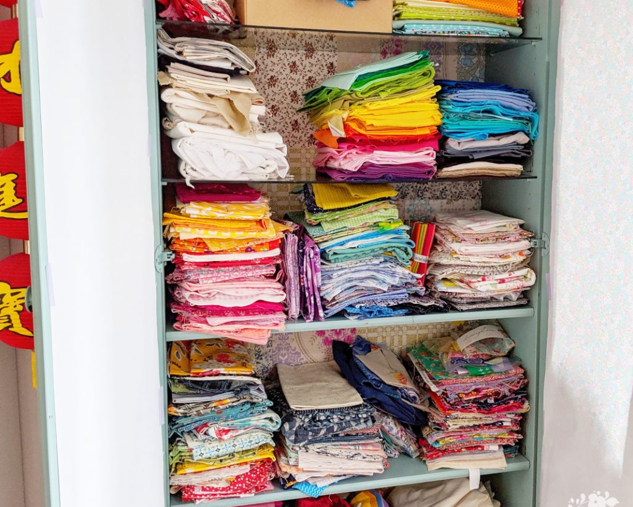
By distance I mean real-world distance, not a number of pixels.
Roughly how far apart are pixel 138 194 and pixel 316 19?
2.15 feet

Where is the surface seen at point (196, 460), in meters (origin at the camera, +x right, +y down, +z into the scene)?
(-0.32, 0.55, 1.79)

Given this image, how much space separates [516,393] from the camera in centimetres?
199

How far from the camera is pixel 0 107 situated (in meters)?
1.59

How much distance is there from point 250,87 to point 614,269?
101 cm

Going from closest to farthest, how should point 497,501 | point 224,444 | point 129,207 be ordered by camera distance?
point 129,207 < point 224,444 < point 497,501

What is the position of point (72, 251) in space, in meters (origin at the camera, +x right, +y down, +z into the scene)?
(-0.47, 0.00, 1.30)

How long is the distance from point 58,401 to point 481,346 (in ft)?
4.18

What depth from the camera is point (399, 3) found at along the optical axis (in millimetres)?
1798

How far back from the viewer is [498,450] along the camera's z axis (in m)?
1.99

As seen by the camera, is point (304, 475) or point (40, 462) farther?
point (40, 462)

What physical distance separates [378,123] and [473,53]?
1.98ft

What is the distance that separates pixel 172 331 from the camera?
1.74 m

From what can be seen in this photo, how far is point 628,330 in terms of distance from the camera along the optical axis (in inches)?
60.9

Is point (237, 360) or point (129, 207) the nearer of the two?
point (129, 207)

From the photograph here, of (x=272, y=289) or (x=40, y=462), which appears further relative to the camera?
(x=40, y=462)

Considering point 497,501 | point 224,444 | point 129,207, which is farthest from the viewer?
point 497,501

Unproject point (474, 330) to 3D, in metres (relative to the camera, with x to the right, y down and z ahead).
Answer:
(0.51, 0.25, 2.10)

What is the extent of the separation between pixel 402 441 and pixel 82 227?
3.89ft

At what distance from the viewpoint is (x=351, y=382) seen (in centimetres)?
205

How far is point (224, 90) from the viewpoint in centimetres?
165

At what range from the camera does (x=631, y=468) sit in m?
1.58

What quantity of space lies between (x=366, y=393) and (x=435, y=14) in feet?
3.68
